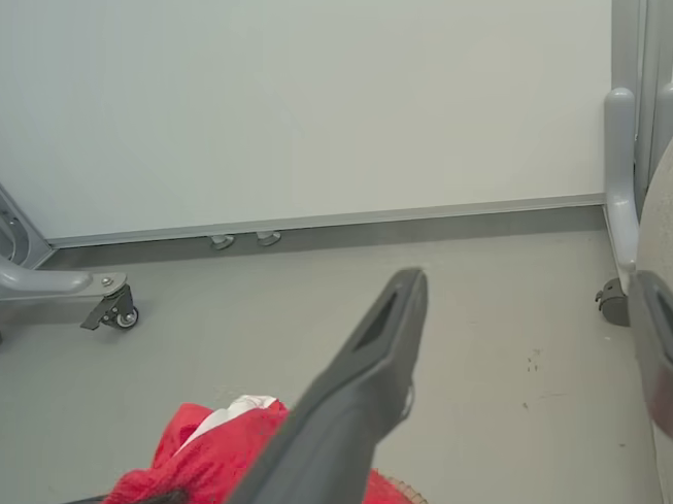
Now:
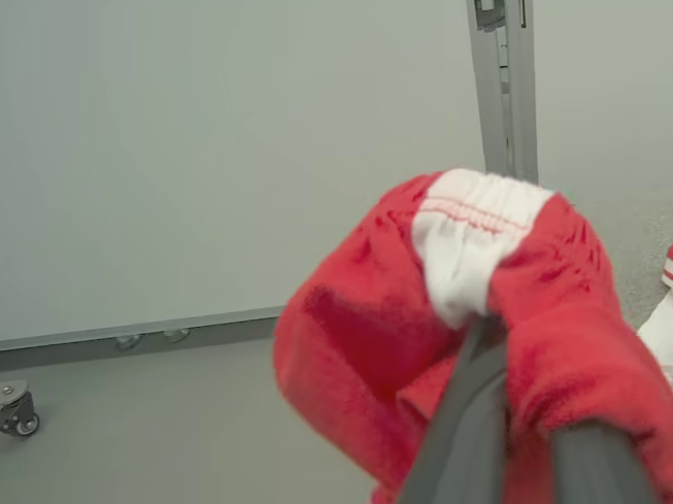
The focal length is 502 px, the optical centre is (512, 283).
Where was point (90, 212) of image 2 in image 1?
[182, 98]
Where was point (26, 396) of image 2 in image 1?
[125, 288]
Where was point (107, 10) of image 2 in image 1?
out of view
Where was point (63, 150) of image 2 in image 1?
[154, 25]
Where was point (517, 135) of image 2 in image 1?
[658, 12]
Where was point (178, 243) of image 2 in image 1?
[272, 136]
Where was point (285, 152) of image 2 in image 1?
[388, 29]
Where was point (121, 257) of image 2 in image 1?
[214, 149]
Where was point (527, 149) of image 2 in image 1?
[666, 31]
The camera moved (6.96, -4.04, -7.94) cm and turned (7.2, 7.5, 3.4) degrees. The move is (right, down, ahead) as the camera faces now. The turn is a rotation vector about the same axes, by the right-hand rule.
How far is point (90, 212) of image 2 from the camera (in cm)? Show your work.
Same point in image 1: (182, 98)
Lens distortion: too large to triangulate
Depth ≈ 73.3 cm
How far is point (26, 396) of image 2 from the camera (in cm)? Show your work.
Same point in image 1: (125, 288)
Lens distortion: too large to triangulate
Depth ≈ 75.4 cm
